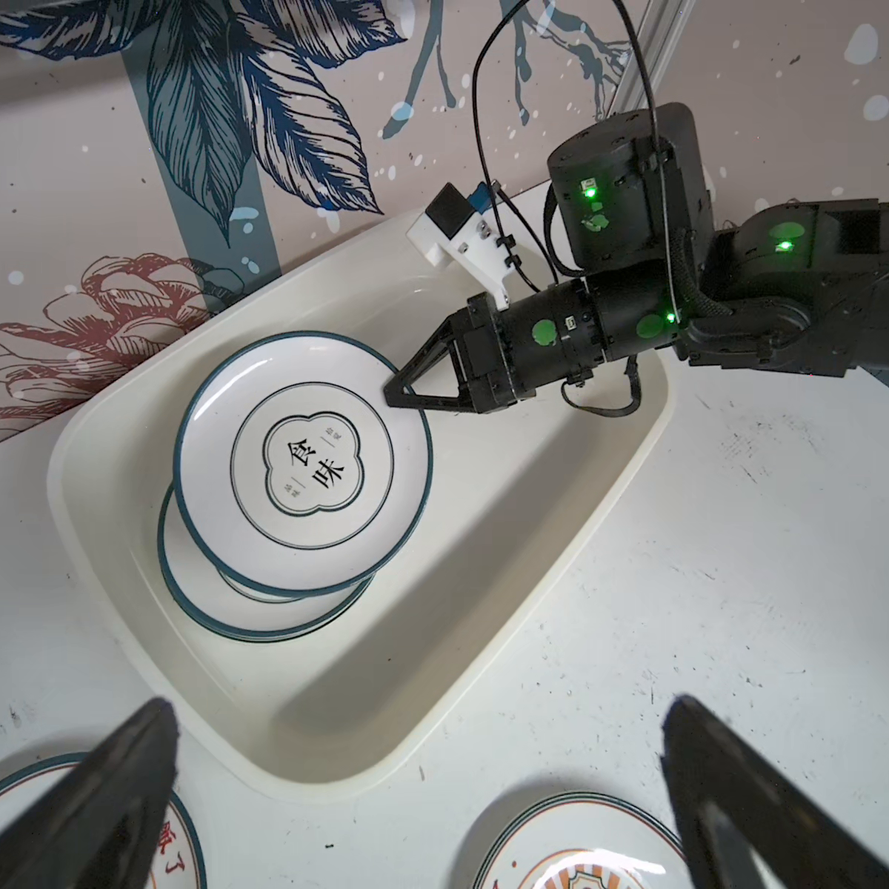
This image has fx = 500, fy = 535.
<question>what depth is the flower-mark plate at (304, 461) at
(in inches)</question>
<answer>14.5</answer>
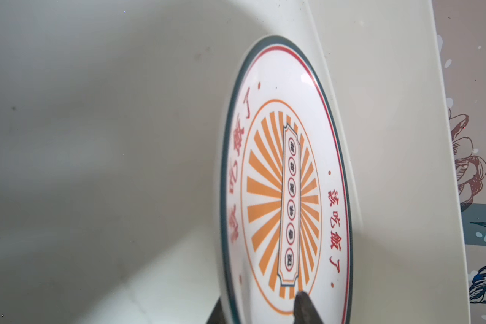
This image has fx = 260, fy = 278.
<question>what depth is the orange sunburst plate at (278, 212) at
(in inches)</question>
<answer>5.0</answer>
